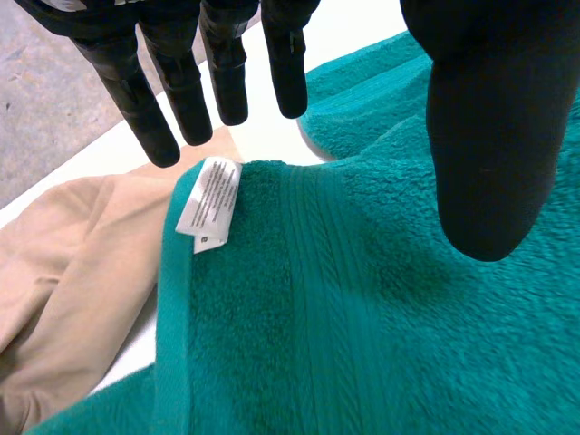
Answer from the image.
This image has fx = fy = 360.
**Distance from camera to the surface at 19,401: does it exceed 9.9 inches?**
No.

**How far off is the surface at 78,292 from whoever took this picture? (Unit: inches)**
Roughly 8.1 inches from the viewpoint.

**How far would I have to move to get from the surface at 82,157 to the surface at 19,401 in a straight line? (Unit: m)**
Best guess: 0.432 metres.

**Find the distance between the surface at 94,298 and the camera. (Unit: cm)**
Estimated at 20.1 centimetres.

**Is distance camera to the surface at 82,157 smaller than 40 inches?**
Yes.

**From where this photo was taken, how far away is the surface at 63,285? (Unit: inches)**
Roughly 8.3 inches from the viewpoint.

